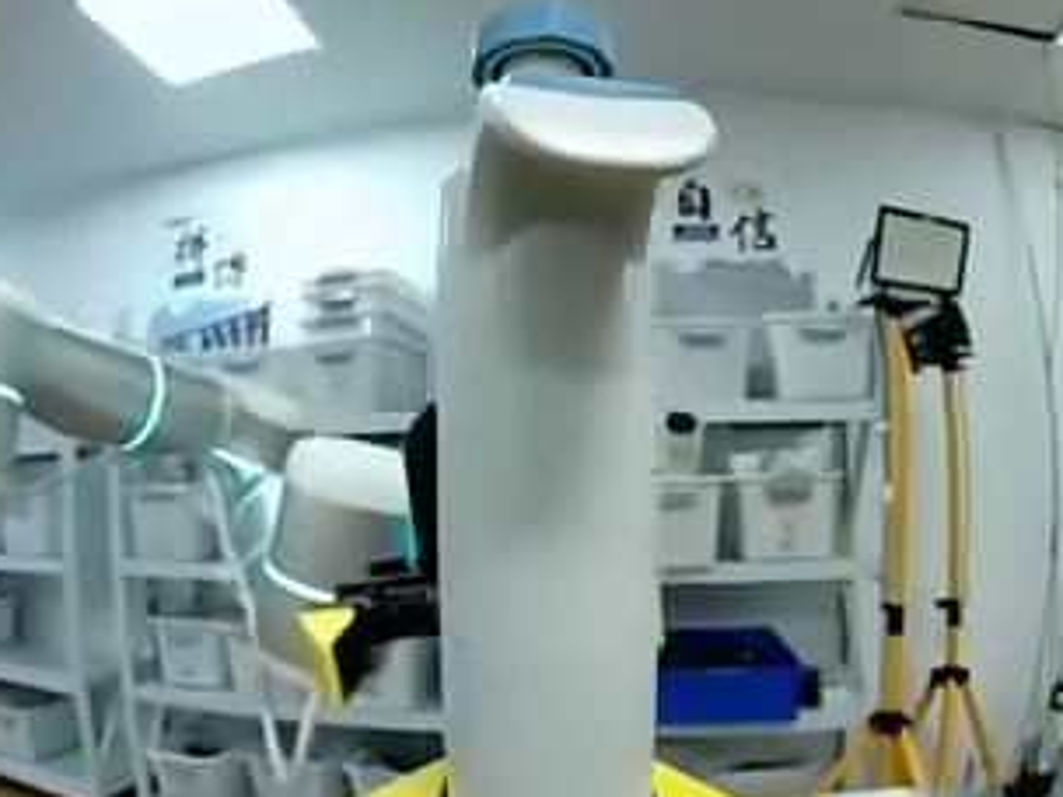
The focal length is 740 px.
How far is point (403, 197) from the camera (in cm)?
255.1
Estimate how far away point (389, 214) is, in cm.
255.4
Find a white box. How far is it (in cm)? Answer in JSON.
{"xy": [690, 505], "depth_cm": 180.8}
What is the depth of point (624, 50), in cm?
216.3
